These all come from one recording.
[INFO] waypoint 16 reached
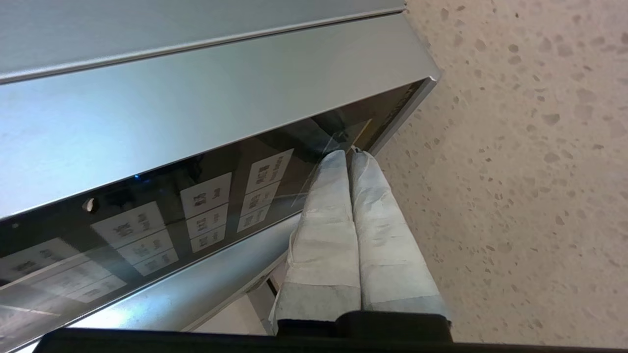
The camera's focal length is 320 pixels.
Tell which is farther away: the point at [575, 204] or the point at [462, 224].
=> the point at [462, 224]
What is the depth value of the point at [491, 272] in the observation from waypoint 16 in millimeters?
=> 172 mm
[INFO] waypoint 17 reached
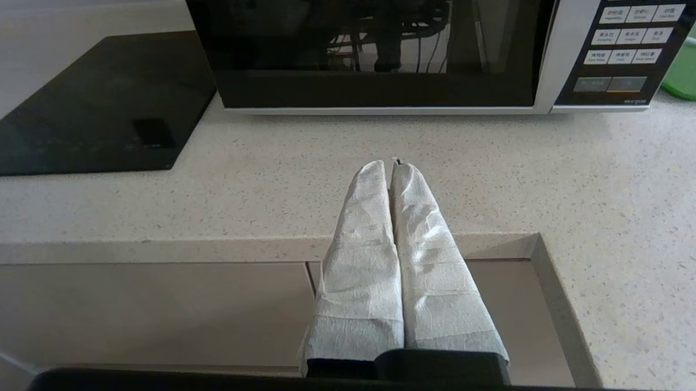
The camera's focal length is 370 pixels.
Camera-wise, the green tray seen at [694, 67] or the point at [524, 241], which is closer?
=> the point at [524, 241]
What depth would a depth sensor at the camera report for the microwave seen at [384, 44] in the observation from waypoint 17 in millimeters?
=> 404 mm
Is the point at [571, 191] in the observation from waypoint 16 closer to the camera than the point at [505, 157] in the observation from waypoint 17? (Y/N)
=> Y
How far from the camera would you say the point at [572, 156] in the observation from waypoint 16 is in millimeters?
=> 121 mm
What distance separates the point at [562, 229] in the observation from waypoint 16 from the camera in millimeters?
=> 134 mm
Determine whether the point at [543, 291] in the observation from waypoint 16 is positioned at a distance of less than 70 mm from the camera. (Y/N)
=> N
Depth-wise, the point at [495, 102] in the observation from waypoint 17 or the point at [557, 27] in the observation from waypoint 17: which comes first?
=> the point at [557, 27] in the observation from waypoint 17
